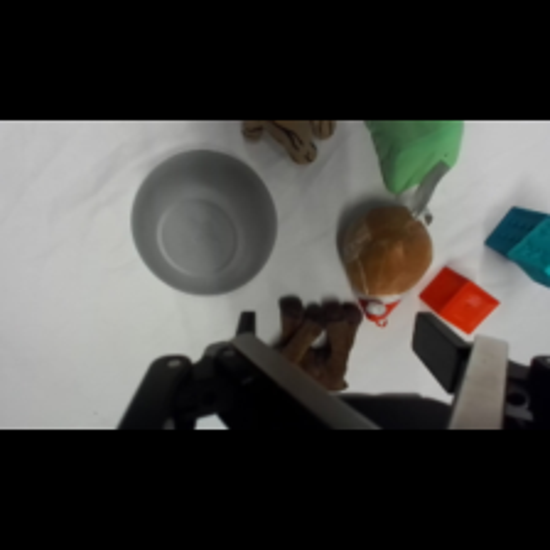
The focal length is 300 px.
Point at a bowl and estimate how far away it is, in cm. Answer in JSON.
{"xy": [205, 222], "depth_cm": 30.3}
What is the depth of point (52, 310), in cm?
39.4
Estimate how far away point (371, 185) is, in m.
0.359
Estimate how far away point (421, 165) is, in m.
0.318
